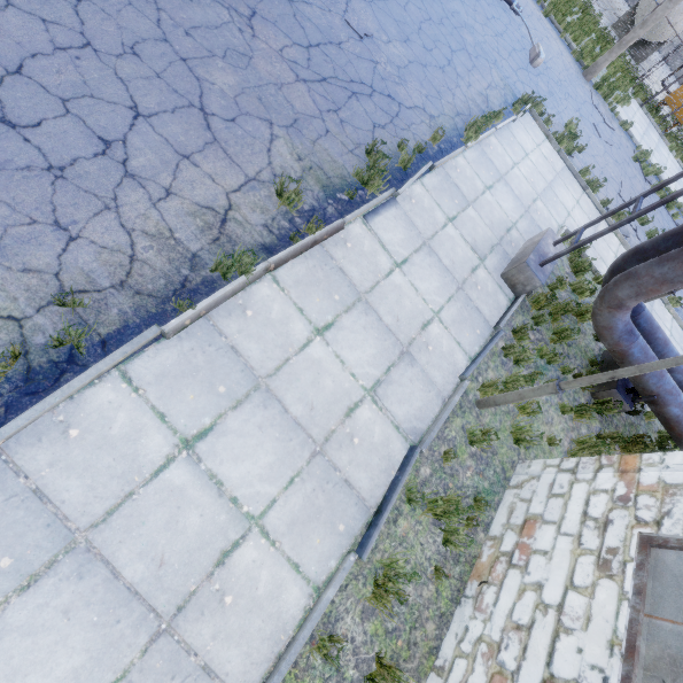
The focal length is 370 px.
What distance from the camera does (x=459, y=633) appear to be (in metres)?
4.19

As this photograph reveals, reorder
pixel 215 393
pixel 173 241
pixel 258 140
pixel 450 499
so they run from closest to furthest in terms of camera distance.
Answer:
pixel 215 393, pixel 173 241, pixel 450 499, pixel 258 140

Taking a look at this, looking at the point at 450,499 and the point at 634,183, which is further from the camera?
the point at 634,183

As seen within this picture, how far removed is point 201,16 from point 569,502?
8.48 m

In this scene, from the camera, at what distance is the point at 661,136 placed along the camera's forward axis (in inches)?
793

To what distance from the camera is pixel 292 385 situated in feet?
14.1

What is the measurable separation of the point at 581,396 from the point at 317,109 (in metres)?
7.38

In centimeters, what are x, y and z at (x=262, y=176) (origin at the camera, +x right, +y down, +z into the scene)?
(-109, -228, 506)

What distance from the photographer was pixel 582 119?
13612 millimetres

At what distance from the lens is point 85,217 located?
147 inches

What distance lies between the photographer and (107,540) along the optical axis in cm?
305

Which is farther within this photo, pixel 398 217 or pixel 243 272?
pixel 398 217

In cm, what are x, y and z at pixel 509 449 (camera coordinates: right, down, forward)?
(267, 171, 583)

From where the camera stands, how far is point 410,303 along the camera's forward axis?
18.9 feet

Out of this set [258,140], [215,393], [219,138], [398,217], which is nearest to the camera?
[215,393]

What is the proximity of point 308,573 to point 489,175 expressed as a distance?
28.4 feet

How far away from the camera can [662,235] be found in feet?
21.0

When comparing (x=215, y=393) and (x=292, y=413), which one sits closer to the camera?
(x=215, y=393)

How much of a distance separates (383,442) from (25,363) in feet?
12.3

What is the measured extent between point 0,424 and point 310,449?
2709 millimetres

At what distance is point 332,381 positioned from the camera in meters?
4.59

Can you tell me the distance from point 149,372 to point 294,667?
307 centimetres

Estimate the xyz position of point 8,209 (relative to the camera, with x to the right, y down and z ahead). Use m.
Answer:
(-3.09, -1.23, 3.43)
